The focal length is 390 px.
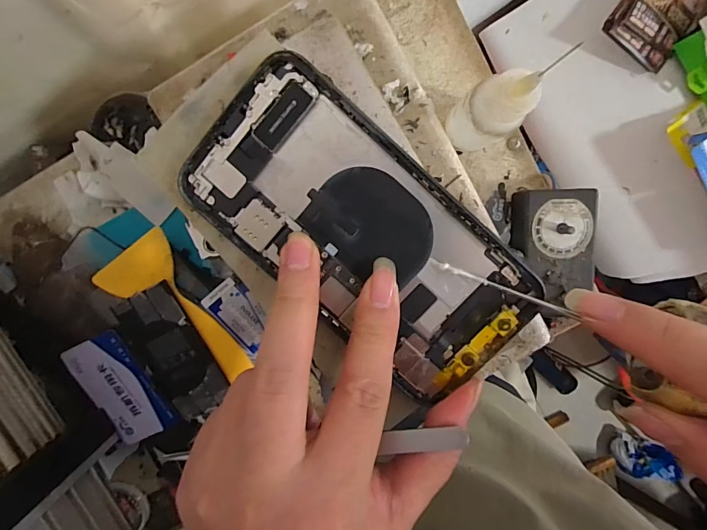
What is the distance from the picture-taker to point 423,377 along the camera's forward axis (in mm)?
172

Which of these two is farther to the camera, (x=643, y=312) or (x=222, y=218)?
(x=222, y=218)

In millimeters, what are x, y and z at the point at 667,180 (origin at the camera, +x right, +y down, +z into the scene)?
(565, -151, 702)

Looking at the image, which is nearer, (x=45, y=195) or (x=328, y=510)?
(x=328, y=510)

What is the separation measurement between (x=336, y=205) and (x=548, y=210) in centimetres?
17.2

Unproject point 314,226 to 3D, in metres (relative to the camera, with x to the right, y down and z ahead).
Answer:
(-0.016, -0.016, 0.167)

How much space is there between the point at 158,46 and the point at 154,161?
21.9cm

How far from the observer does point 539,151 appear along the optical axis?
79.7cm

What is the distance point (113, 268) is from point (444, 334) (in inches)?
8.93

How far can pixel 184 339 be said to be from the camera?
27.7 cm

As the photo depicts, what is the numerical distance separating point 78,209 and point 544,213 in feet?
1.116

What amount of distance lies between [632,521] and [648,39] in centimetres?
70.6

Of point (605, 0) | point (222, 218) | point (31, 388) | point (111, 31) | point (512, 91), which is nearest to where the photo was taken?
point (222, 218)

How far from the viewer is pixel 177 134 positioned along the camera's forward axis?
165 mm

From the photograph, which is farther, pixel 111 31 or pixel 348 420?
pixel 111 31

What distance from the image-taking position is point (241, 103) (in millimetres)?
157

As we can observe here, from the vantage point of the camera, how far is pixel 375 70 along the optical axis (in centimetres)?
21.1

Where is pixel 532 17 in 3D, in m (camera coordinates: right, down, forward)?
(0.319, -0.442, 0.697)

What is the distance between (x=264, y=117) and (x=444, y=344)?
0.398 feet

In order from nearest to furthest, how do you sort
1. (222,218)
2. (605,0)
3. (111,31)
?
(222,218) < (111,31) < (605,0)

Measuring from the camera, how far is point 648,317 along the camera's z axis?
0.132 metres

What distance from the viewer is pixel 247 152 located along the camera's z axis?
0.524 ft

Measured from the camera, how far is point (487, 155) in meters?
0.291
